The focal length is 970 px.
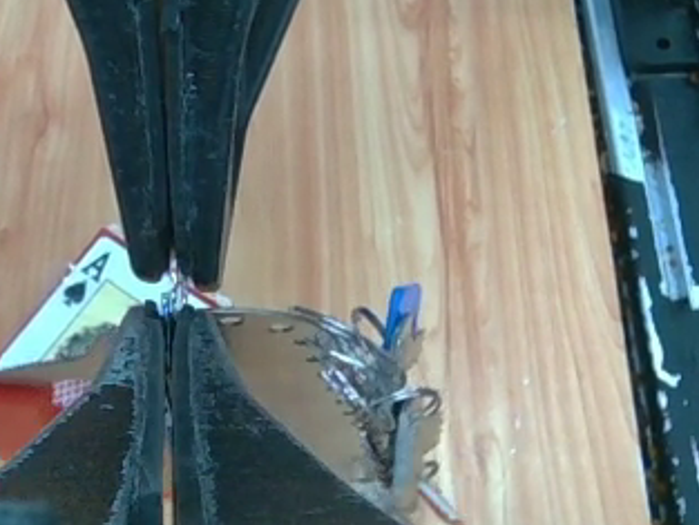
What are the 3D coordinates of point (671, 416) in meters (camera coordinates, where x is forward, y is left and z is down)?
(0.396, -0.120, 0.058)

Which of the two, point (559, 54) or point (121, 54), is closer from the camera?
point (121, 54)

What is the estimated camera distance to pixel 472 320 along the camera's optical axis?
1.340 feet

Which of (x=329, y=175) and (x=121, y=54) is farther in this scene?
(x=329, y=175)

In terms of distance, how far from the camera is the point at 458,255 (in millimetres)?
420

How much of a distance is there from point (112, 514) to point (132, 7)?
0.225ft

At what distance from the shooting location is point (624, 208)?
0.432m

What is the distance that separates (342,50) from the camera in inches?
18.09

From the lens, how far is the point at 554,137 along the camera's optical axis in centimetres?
44.4

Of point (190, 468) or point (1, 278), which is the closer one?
point (190, 468)

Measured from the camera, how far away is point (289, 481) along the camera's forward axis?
87mm

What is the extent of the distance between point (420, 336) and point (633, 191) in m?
0.113

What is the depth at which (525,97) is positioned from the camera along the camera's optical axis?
45.2cm

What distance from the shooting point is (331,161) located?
1.430 feet

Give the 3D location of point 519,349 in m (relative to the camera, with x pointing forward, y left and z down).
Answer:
(0.404, -0.065, 0.034)

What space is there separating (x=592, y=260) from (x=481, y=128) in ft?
0.247

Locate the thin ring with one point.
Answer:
[177,282]

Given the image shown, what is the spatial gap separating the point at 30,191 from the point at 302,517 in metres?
0.380
